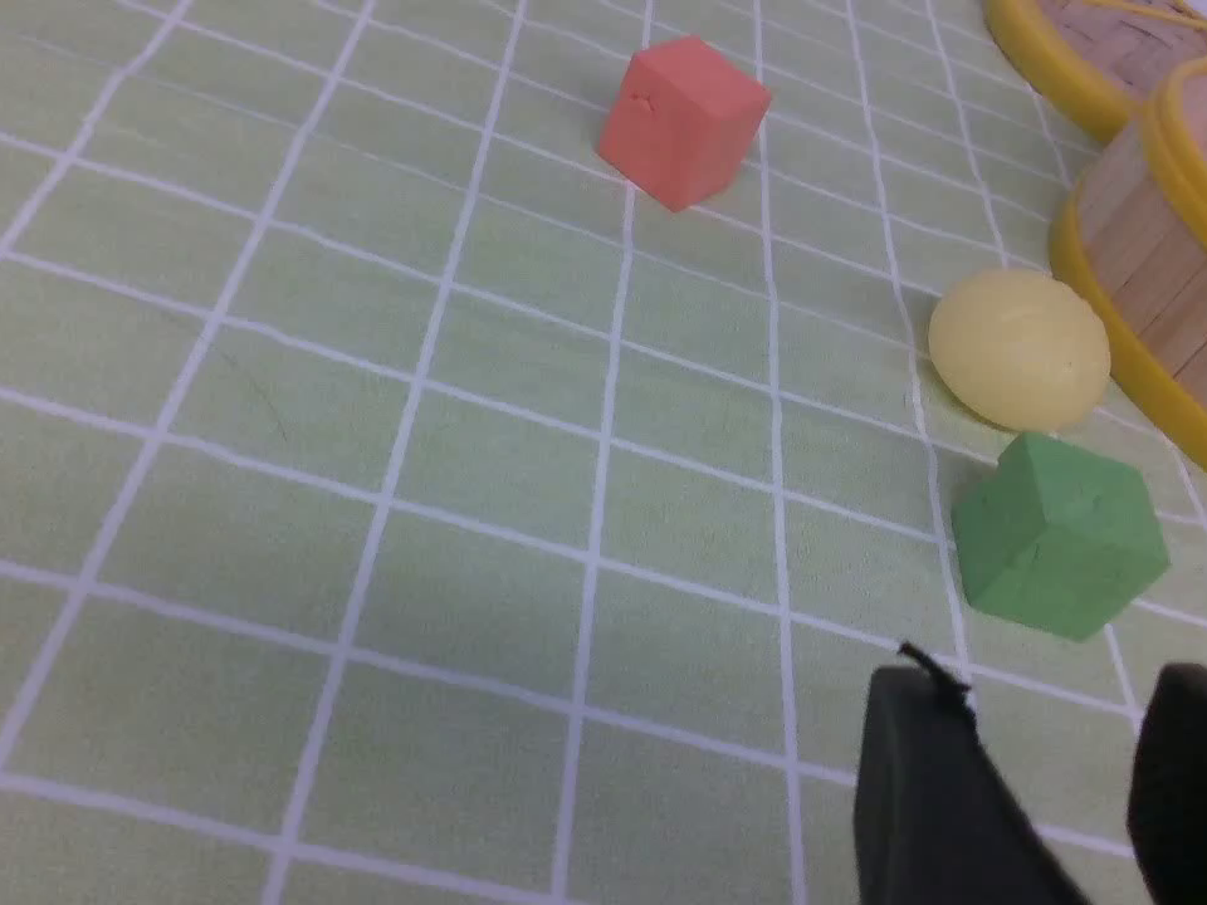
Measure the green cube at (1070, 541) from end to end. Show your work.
True size ≈ 5.2 cm
Endpoints: (956, 504), (1161, 572)
Apparent size = sqrt((1161 - 956)^2 + (572 - 504)^2) = 216 px
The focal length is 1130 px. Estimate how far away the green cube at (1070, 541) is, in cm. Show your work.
Depth = focal length * true size / apparent size = 1130 * 5.2 / 216 = 27.2 cm
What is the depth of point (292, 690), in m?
0.21
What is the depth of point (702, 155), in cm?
34.6
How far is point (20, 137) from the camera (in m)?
0.28
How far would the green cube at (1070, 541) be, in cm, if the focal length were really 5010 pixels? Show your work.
Depth = focal length * true size / apparent size = 5010 * 5.2 / 216 = 120.6 cm
